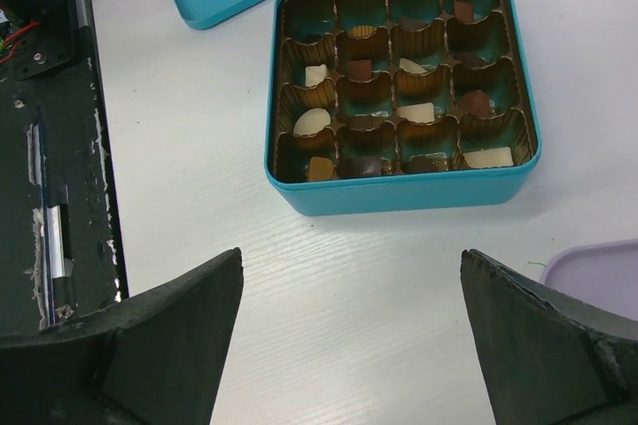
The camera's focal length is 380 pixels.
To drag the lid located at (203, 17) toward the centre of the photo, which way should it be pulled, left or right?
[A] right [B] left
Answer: [A]
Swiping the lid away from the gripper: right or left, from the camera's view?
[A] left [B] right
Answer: [A]
